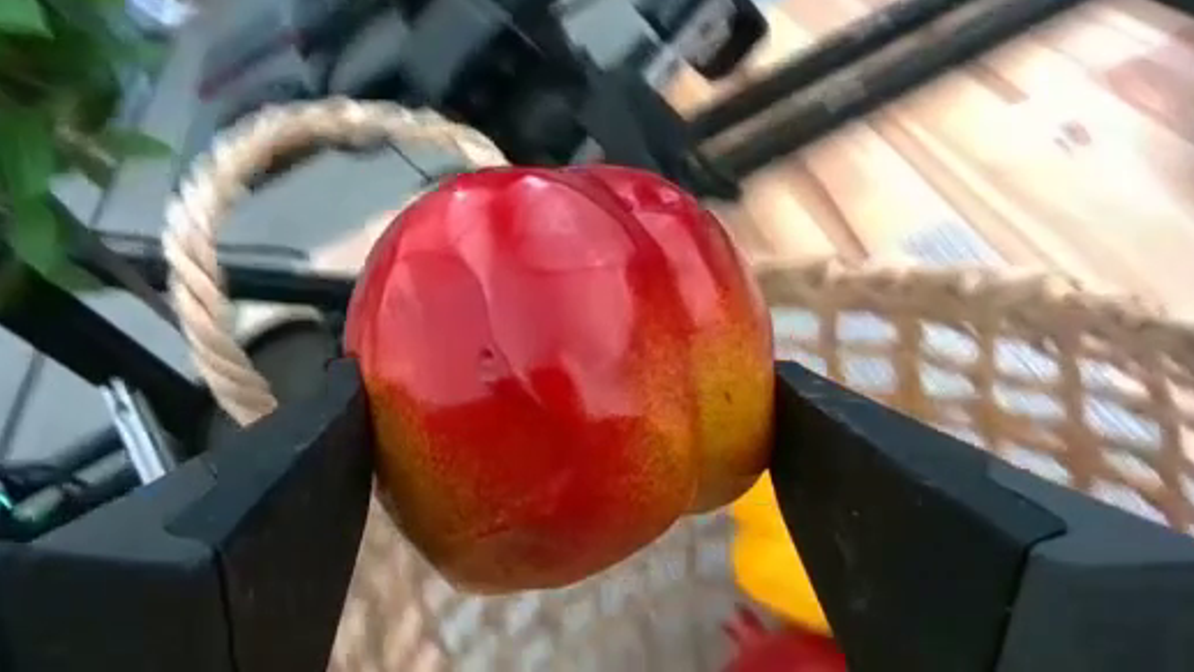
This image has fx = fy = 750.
Operator: Which fits the blank to make this false, closer to or farther from: 'the red pepper at <562, 345> is ___ the camera than the yellow pepper at <772, 578>'?
Robot: farther from
Operator: If both were identical tools, which would look larger to this wrist camera, the red pepper at <562, 345> or the yellow pepper at <772, 578>?
Robot: the red pepper
Operator: To put the yellow pepper at <772, 578> on the opposite side of the red pepper at <562, 345> in the camera's view, should it be moved right or left?
Robot: left
Operator: Is it true or false that the yellow pepper at <772, 578> lies on the side of the red pepper at <562, 345> opposite the left?
Robot: true
Operator: In top-left-origin pixel coordinates, would checking whether the y of the red pepper at <562, 345> exceeds the y of the yellow pepper at <772, 578> return true?
Robot: no
